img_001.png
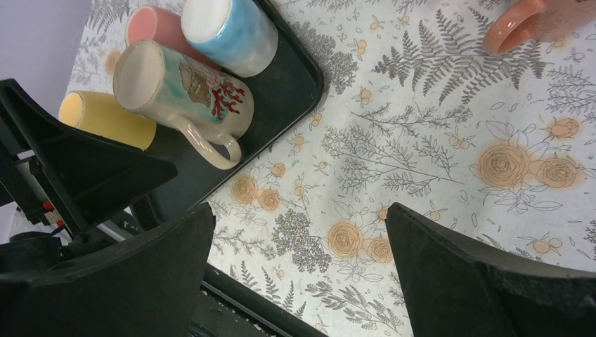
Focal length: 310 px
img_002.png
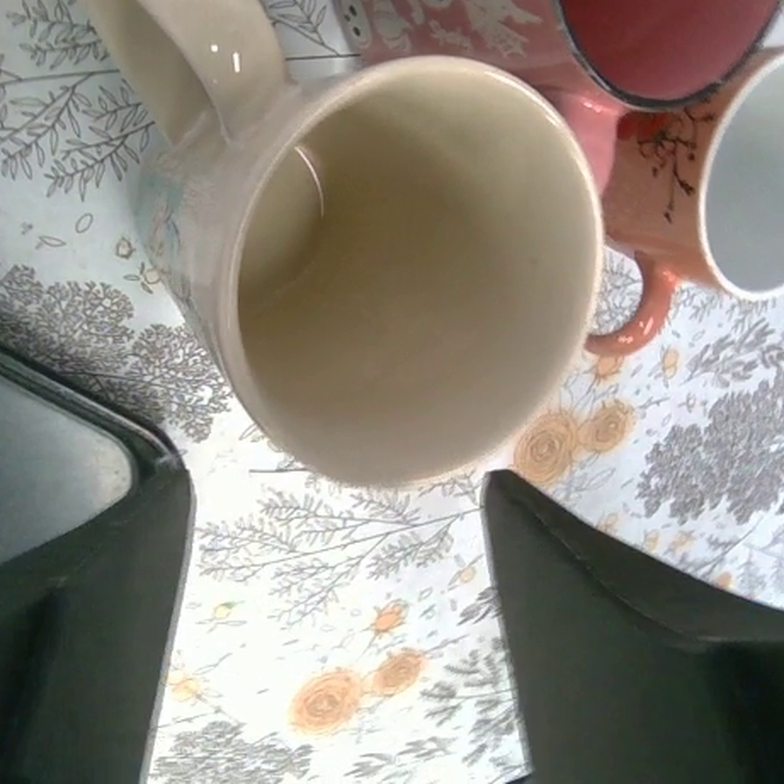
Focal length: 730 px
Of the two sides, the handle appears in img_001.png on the left.
